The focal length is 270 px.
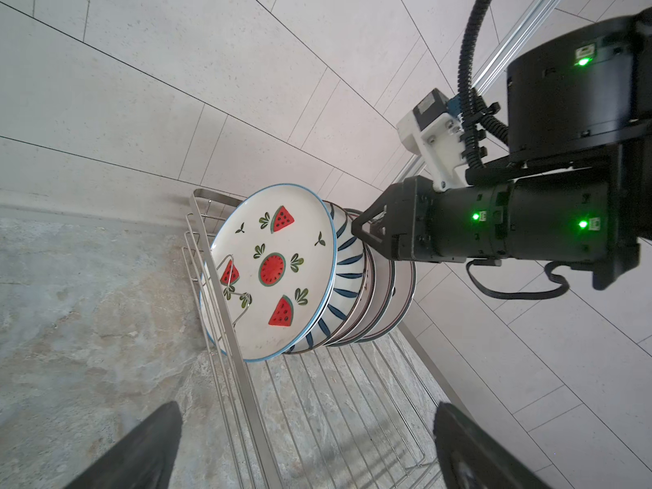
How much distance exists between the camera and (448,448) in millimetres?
84

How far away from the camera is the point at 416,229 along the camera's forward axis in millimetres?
234

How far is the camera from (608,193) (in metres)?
0.168

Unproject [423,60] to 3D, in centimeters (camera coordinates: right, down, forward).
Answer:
(19.1, -33.9, 57.9)

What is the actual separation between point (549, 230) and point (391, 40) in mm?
454

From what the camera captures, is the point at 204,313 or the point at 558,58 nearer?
the point at 558,58

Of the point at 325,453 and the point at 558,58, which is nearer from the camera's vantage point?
the point at 558,58

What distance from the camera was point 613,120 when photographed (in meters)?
0.161

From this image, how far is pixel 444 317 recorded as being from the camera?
28.55 inches

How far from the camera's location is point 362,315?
350mm

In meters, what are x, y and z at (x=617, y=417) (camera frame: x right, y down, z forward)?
(0.541, 0.300, 0.532)

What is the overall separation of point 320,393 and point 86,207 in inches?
16.67

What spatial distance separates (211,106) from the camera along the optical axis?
0.397 meters

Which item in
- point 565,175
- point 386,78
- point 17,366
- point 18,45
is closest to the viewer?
point 565,175

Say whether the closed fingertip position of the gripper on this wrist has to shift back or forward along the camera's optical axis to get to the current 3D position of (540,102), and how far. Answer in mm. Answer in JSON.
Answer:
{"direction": "forward", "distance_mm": 82}

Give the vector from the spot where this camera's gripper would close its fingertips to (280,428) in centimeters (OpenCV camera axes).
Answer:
(-4.7, 15.0, 22.1)

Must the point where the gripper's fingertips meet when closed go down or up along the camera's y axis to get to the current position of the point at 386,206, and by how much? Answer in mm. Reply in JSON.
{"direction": "up", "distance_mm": 88}

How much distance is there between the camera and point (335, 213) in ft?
1.140

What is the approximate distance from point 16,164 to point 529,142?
1.660ft

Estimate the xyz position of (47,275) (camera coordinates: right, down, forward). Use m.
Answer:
(-0.303, 0.031, 0.274)

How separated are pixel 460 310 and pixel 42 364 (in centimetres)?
76.4

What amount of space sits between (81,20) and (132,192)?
0.644 ft

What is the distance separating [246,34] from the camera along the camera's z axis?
0.367 meters

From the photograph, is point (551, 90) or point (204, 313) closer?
point (551, 90)

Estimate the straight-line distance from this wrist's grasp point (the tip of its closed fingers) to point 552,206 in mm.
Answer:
192

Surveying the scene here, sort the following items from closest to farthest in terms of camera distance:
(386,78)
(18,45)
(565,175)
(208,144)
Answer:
(565,175) → (18,45) → (208,144) → (386,78)

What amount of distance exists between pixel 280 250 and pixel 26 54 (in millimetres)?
311
